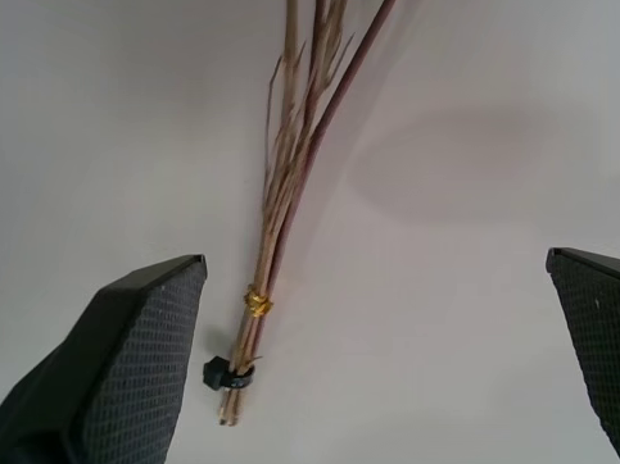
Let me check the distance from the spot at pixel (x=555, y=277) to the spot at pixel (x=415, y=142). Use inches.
Estimated: 2.3 inches.
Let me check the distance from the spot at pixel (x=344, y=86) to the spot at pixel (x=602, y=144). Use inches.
Estimated: 2.8 inches.
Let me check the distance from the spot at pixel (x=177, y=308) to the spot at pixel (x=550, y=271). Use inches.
Estimated: 2.9 inches.
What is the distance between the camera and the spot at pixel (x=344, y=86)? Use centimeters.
Somewhere near 12.6 centimeters.
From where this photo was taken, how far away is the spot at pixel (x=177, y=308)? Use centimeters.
About 9.1 centimeters from the camera.
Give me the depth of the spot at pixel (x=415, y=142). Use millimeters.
I'd say 142 millimeters.
